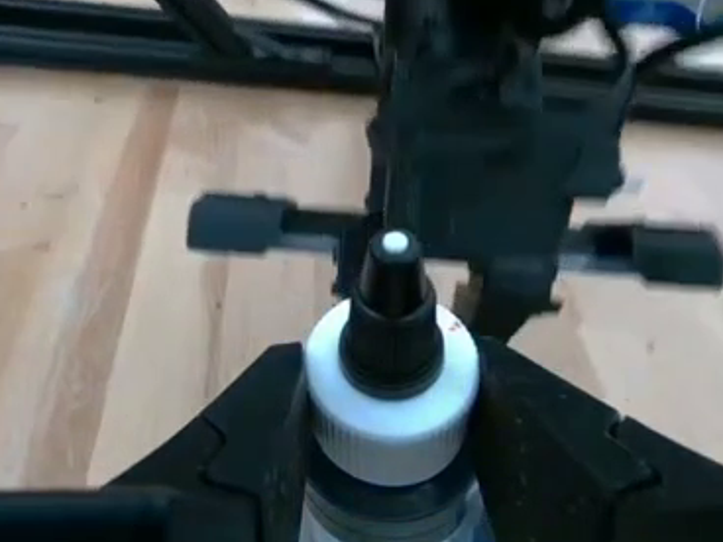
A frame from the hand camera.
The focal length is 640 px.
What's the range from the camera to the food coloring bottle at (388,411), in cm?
9.2
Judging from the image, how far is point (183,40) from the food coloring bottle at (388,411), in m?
0.429
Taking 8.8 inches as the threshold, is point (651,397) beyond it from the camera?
Yes
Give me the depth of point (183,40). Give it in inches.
17.8
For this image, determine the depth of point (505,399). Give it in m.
0.086
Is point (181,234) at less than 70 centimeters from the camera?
Yes
